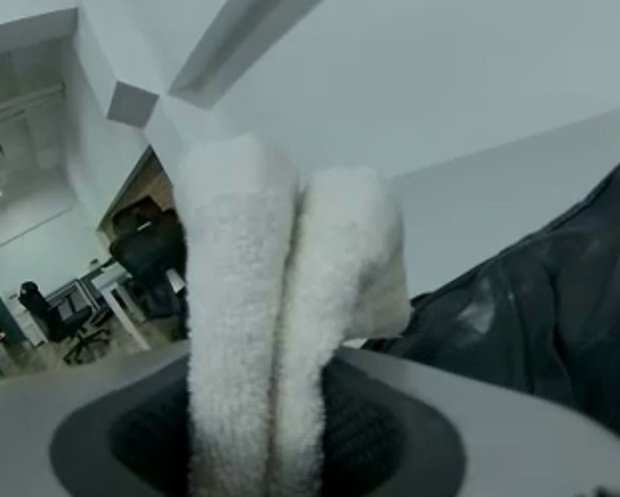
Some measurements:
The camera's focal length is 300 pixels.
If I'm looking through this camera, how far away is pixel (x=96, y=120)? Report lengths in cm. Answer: roughly 206.8 cm
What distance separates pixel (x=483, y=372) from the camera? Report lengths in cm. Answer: roughly 19.2 cm
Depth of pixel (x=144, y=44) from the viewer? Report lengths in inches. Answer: roughly 41.4 in
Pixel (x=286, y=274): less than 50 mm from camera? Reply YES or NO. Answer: NO
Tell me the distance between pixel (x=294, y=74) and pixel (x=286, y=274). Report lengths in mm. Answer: roughly 1011 mm
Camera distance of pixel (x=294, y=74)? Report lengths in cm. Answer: roughly 91.3 cm
